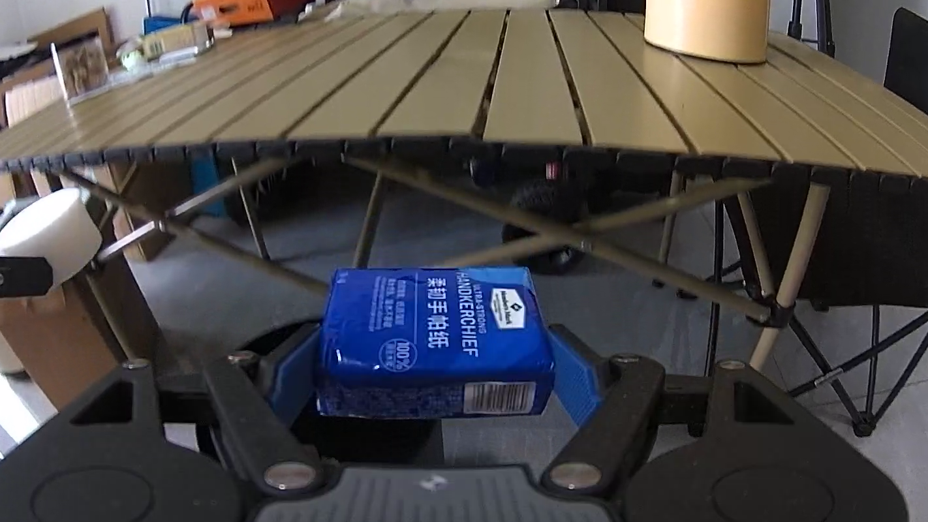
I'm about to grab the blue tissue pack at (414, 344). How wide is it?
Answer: 6.2 centimeters
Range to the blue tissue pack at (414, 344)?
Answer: 12.5 centimeters
